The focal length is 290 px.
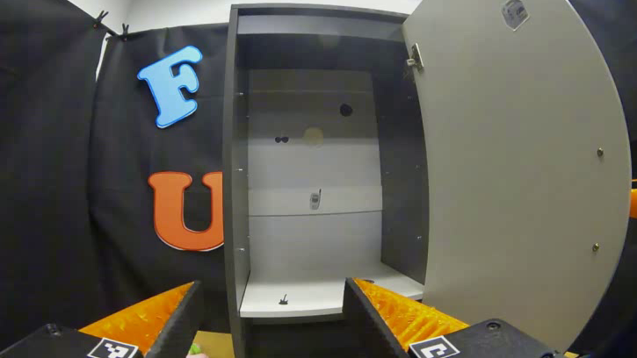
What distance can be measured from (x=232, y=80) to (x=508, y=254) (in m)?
0.467

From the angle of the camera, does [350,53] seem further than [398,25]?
Yes

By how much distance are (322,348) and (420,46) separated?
0.703 m

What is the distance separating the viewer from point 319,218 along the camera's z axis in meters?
0.651

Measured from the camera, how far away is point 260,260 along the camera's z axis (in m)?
0.618

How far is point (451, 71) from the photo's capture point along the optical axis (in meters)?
0.362

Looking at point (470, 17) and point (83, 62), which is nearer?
point (470, 17)

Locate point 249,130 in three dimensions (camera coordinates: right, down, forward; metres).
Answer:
(-0.162, -0.132, 0.645)

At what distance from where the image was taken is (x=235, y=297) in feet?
1.184

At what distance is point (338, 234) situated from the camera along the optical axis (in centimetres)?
65.5

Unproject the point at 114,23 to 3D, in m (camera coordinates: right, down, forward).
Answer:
(-0.839, -0.751, 0.776)

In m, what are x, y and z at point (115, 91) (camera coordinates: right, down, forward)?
(-0.727, -0.356, 0.777)

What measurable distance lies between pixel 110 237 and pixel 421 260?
891mm

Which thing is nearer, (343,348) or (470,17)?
(470,17)

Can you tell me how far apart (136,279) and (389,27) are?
1060mm

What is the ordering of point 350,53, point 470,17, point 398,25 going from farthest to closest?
point 350,53 > point 398,25 > point 470,17

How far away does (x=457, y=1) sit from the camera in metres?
0.297

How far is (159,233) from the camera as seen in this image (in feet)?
2.456

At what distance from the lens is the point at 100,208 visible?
71.3cm

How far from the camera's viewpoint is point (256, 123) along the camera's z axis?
0.653 meters

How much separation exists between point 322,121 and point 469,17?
45.6 centimetres

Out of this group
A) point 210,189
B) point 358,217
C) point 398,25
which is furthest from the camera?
point 210,189

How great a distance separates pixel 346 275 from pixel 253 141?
41.5cm
